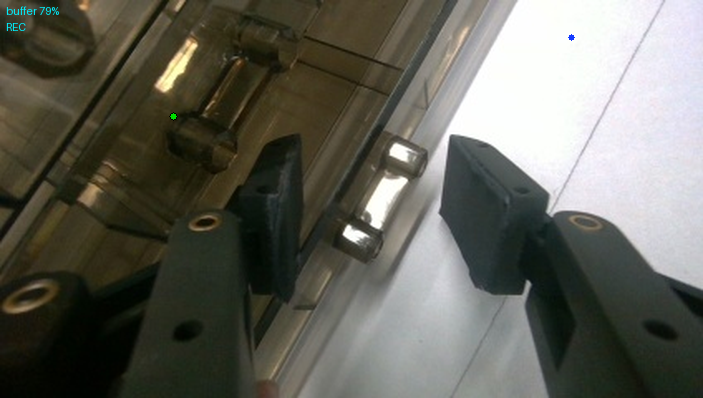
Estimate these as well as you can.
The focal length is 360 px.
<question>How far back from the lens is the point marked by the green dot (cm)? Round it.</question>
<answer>7 cm, roughly.</answer>
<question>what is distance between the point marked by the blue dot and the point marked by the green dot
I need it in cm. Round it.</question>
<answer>It's about 12 cm.</answer>
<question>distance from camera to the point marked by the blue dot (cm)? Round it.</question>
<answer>11 cm, roughly.</answer>
